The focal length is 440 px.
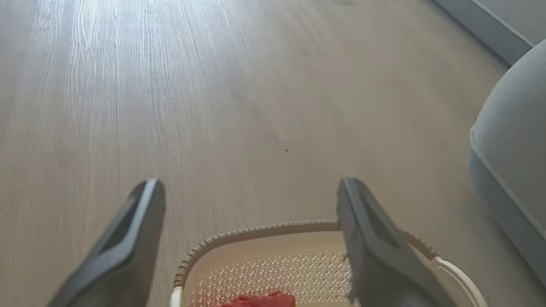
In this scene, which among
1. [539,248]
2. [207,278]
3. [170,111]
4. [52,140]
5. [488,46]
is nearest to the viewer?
[207,278]

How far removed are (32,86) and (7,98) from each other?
53 mm

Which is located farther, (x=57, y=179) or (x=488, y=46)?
(x=488, y=46)

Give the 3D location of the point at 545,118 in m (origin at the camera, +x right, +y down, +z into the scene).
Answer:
(0.367, -0.047, 0.586)

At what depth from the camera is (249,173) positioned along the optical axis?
0.745m

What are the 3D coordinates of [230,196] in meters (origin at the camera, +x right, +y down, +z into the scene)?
(-0.070, 0.068, 0.699)

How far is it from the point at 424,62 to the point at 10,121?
0.958 m

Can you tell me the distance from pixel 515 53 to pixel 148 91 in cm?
94.1

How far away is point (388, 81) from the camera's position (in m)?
1.037

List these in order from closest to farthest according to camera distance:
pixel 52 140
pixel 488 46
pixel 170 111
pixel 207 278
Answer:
pixel 207 278
pixel 52 140
pixel 170 111
pixel 488 46

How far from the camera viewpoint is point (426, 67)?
3.665ft

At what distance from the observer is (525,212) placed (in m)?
0.624

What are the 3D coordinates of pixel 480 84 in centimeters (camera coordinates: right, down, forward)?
(52.2, -17.4, 109.7)

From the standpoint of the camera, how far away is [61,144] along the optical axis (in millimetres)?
715

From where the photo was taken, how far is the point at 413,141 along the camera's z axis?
0.887m

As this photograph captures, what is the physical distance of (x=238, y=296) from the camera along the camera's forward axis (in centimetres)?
50.3

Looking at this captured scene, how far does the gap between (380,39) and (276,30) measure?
29.3 centimetres

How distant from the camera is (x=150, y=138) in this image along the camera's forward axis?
2.508 feet

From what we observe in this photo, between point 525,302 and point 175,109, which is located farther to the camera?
point 175,109

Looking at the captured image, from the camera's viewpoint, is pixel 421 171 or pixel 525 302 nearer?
pixel 525 302

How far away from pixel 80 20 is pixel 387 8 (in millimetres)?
896

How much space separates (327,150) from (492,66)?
65.1 cm

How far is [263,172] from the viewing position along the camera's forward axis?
75.0cm
